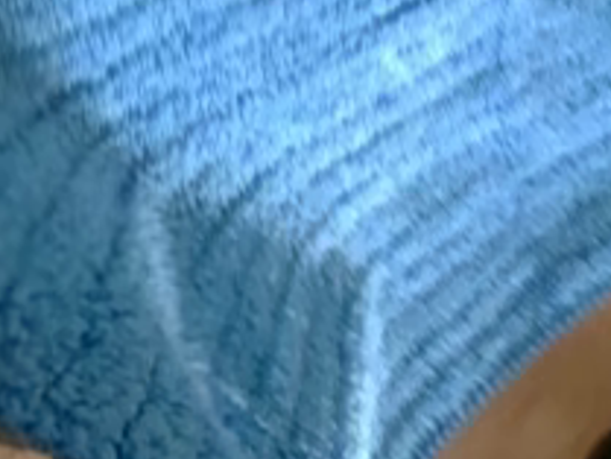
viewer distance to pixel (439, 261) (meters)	0.180
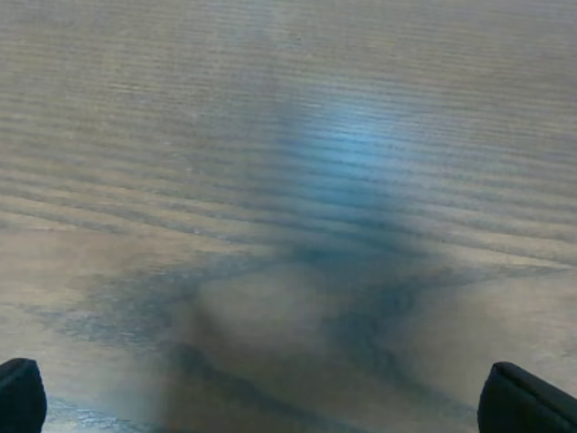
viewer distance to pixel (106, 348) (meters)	0.186
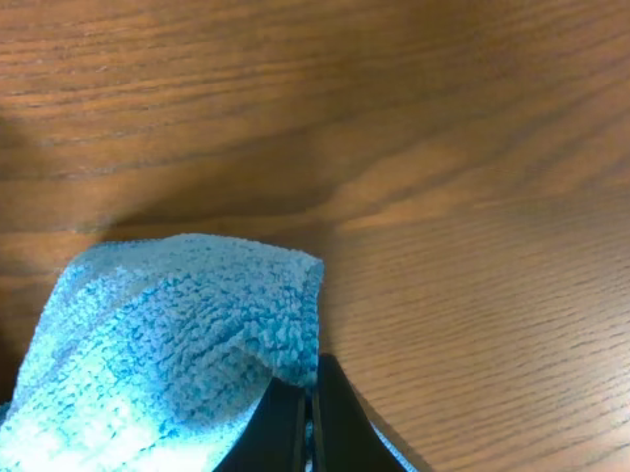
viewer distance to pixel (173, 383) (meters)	0.092
